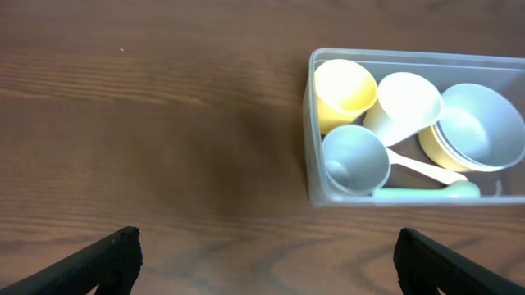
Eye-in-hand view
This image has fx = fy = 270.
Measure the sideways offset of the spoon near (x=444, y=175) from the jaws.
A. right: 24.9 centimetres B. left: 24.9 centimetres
A

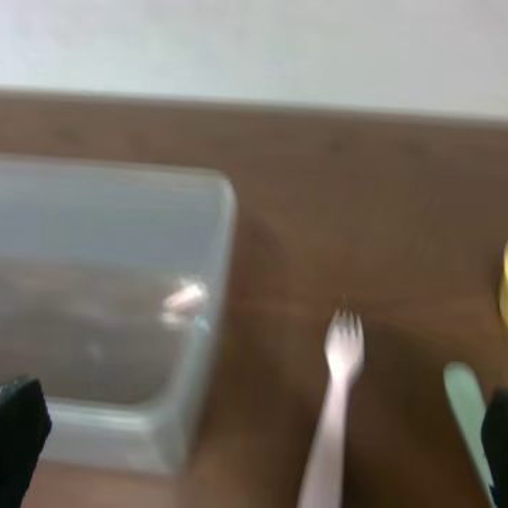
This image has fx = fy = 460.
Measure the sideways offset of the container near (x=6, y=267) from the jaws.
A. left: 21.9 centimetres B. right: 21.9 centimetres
A

